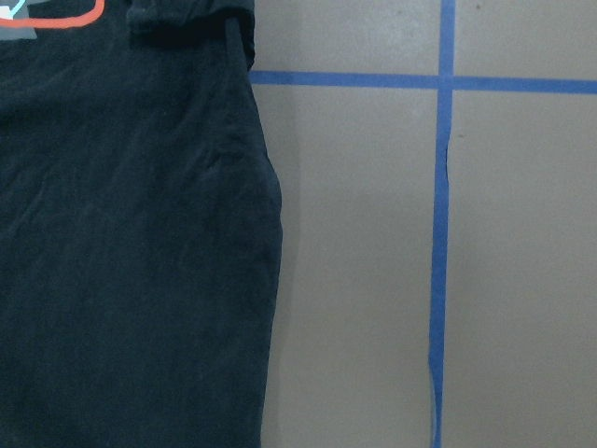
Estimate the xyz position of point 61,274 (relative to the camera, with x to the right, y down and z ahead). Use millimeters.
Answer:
(-164, 36, 297)

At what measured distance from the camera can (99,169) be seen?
298mm

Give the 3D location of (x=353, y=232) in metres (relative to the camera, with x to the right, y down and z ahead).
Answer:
(0.036, 0.007, 0.291)

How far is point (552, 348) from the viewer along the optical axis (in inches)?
10.82

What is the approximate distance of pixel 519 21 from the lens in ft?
0.984

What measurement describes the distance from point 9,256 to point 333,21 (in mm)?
281

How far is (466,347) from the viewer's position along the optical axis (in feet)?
0.912

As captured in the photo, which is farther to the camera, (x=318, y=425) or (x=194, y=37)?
(x=194, y=37)

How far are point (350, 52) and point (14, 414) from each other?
335 millimetres

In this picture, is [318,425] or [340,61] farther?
[340,61]

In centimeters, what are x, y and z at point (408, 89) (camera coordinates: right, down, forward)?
(7.5, -9.3, 30.0)

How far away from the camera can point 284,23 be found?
311 mm

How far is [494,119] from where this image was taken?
0.963ft

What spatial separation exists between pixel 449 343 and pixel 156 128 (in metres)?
0.244

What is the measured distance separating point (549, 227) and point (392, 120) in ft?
0.411

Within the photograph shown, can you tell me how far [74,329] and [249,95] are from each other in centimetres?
19.8

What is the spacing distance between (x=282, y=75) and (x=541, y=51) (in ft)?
0.590

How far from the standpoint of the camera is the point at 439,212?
0.289m

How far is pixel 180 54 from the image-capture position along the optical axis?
0.306 metres

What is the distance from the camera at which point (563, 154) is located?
288mm
